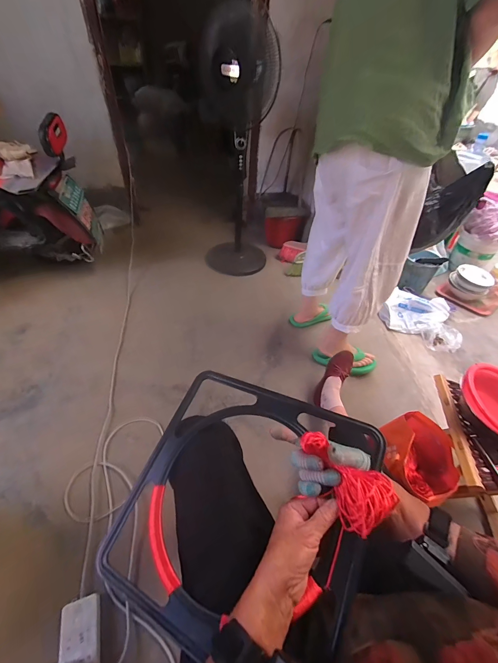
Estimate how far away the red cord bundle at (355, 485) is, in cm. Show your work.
Edges: (308, 432), (365, 538)
Physical size: about 15.8 cm
Size in the image = sqrt((365 - 308)^2 + (538 - 432)^2) = 120 px
Focal length: about 290 px
Depth = focal length * physical size / size in the image = 290 * 15.8 / 120 = 38.2 cm
